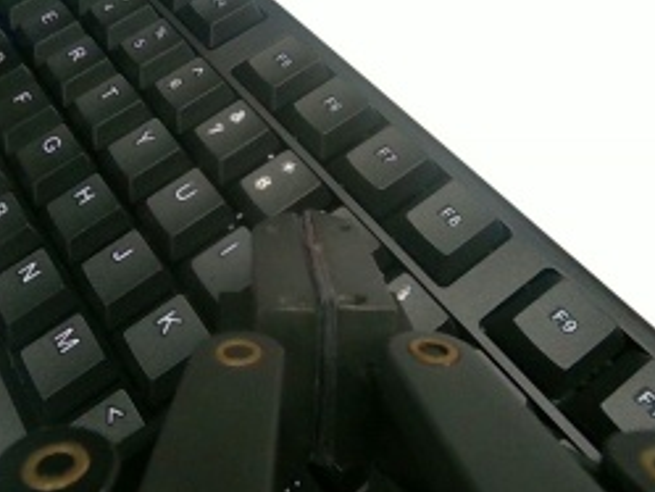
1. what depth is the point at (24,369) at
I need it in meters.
0.108
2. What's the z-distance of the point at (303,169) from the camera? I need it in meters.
0.126
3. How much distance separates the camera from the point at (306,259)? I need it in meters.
0.088
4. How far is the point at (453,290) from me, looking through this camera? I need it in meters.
0.116
